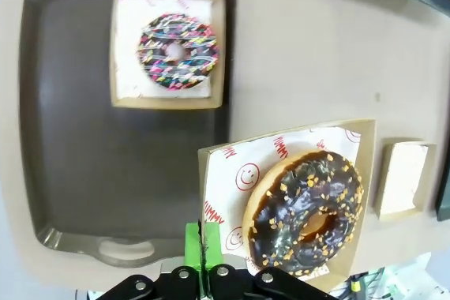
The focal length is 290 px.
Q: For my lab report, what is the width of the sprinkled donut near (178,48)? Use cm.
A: The real width of the sprinkled donut near (178,48) is roughly 9.2 cm.
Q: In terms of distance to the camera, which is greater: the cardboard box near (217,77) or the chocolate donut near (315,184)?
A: Between the chocolate donut near (315,184) and the cardboard box near (217,77), the one that lies farther from the camera is the cardboard box.
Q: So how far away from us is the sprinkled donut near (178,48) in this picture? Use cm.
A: In camera coordinates, the sprinkled donut near (178,48) has a depth of 31.8 cm.
